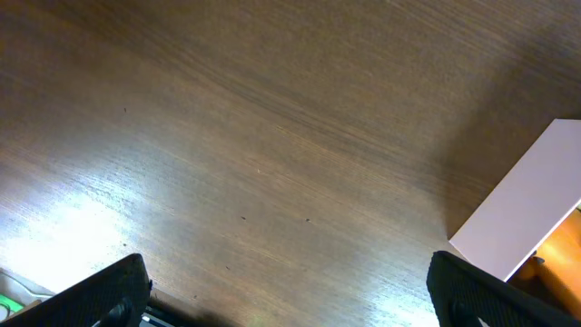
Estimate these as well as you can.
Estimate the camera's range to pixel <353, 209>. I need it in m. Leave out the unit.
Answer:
0.38
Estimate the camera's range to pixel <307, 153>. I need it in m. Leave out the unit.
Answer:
0.37
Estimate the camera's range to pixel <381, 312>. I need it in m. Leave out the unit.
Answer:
0.40
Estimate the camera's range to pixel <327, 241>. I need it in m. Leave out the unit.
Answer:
0.39
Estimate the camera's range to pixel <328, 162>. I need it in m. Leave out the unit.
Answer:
0.37
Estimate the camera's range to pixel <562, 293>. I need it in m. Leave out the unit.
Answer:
0.32
